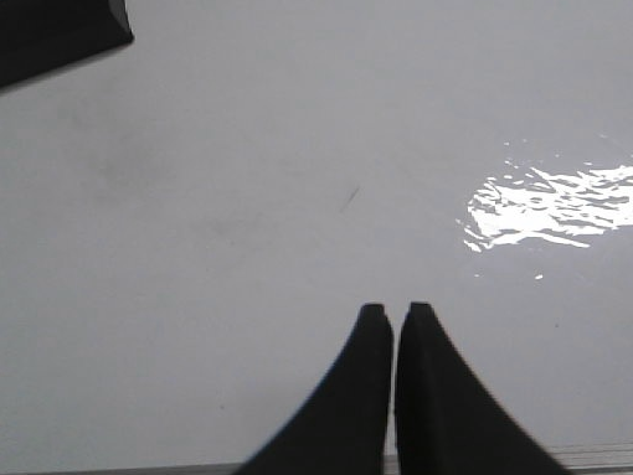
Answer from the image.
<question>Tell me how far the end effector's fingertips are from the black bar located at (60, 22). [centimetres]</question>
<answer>37.5</answer>
